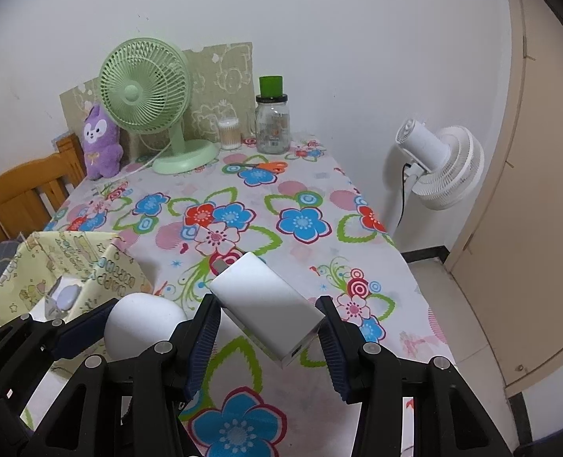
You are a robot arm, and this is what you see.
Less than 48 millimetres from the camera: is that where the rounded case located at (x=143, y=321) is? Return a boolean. False
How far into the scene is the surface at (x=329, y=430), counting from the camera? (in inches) 6.1 inches, roughly.
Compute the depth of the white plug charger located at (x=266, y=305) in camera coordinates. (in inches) It's 3.6 inches away.
